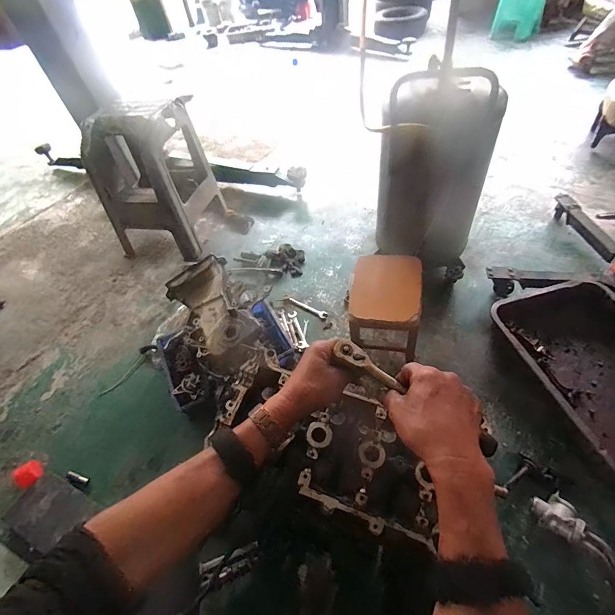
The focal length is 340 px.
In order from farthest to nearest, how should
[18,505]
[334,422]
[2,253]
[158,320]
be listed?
[2,253]
[158,320]
[18,505]
[334,422]

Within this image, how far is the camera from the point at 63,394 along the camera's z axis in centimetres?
126.6

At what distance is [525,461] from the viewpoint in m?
0.94

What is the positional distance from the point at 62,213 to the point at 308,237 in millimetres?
1568

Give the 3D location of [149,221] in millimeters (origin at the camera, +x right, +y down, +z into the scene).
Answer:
(-775, -422, 1648)

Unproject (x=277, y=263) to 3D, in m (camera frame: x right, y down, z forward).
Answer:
(-0.138, -0.199, 1.531)

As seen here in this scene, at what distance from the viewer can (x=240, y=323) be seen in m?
1.08

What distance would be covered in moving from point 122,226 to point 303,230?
2.971 ft

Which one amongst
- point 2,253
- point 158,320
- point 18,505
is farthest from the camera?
point 2,253

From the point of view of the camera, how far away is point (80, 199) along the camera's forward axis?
2168mm

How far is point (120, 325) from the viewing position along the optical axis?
144.8 cm

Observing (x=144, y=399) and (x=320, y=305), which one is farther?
(x=320, y=305)

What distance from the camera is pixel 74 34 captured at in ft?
5.28

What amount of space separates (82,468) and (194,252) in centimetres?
95.5

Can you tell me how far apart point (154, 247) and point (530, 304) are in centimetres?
163.1

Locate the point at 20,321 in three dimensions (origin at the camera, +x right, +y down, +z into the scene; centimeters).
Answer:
(-130.7, 6.5, 153.4)

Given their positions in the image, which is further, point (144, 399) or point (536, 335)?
point (144, 399)

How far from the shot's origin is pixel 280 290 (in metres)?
1.45

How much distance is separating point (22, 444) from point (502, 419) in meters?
1.60

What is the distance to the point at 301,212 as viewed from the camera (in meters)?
1.85

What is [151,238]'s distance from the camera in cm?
166.9

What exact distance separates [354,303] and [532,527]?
0.83m

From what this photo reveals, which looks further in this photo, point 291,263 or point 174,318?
point 291,263
